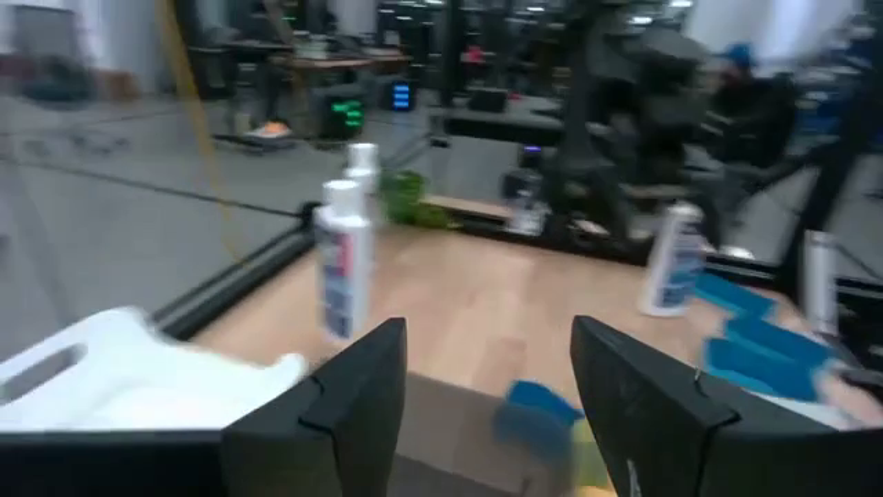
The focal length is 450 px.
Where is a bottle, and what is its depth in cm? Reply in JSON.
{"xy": [676, 262], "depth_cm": 56.4}
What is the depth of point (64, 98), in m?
3.592
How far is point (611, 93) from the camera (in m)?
0.491
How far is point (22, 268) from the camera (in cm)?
219.4
